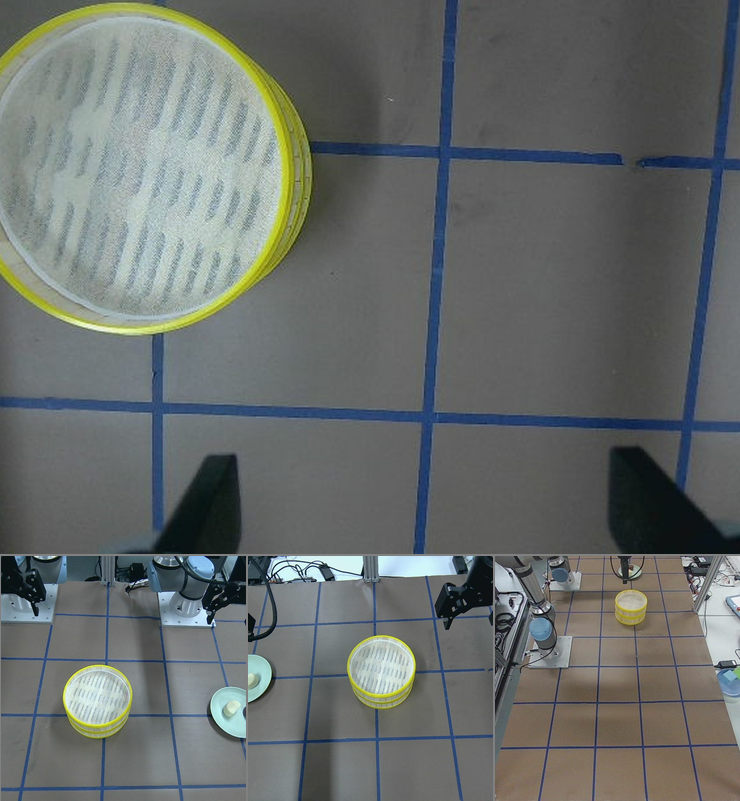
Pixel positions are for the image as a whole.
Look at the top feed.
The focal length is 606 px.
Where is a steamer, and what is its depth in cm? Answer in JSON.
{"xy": [135, 322], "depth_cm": 42.5}
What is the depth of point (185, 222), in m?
0.437
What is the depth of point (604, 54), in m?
0.511
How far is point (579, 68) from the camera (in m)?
0.512
